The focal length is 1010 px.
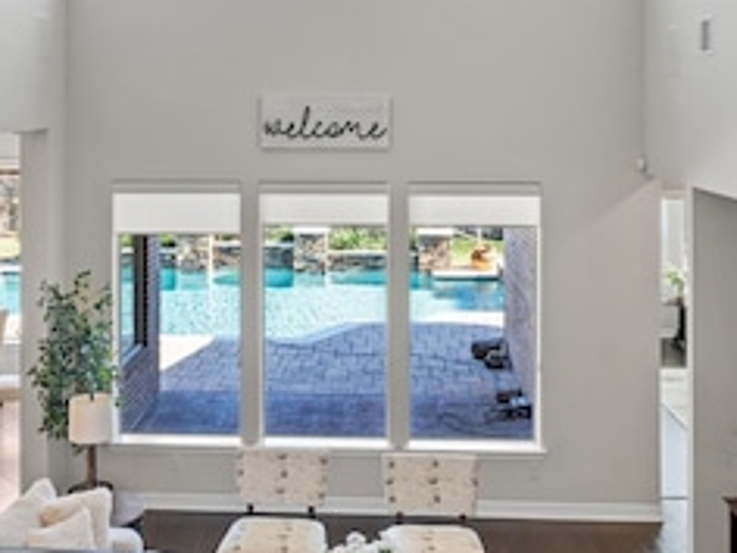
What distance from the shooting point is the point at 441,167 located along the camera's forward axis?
770 cm

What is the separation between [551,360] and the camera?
25.9 feet

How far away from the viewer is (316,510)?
26.3ft

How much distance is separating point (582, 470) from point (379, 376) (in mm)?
1658

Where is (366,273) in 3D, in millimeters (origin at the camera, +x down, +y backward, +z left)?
(-45, -7962, 22)

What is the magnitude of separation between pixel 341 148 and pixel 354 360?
1671 mm

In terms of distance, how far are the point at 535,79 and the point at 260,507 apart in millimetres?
3830

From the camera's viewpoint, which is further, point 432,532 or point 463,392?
point 463,392

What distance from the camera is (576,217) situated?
304 inches

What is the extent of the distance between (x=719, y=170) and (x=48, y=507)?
4.19 metres

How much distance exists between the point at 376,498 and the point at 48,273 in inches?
118

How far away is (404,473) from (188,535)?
1.68 meters

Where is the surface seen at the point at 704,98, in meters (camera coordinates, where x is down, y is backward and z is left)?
(-1.08, -6.07, -2.01)

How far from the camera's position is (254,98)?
7630 millimetres

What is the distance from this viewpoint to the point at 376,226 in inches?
311

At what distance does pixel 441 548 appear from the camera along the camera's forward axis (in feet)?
20.6

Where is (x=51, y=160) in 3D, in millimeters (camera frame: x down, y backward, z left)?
(-868, -7419, 2384)

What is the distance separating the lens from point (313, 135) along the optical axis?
25.2 feet

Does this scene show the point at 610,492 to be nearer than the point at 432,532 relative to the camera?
No

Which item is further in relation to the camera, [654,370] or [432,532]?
[654,370]

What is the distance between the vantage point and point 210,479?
26.5 feet
